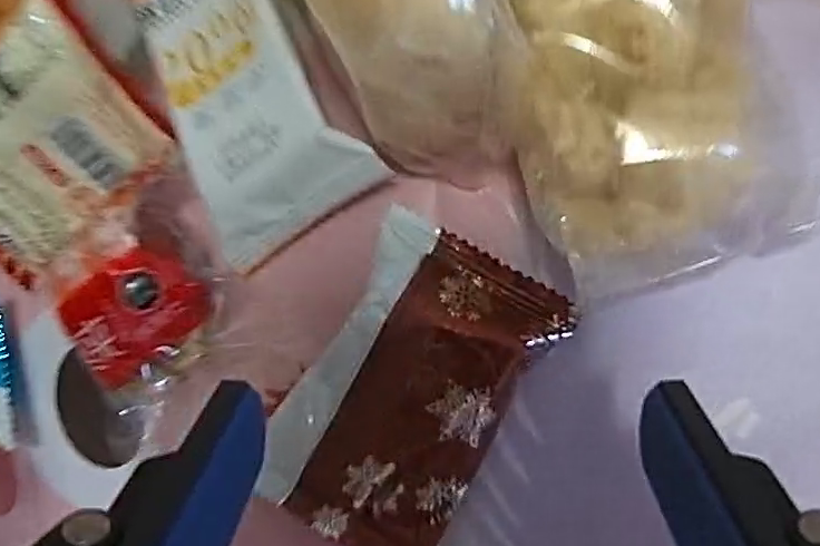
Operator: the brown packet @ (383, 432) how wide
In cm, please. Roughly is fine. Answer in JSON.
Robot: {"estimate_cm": 4}
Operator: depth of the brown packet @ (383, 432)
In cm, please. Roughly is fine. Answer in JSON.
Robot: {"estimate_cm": 15}
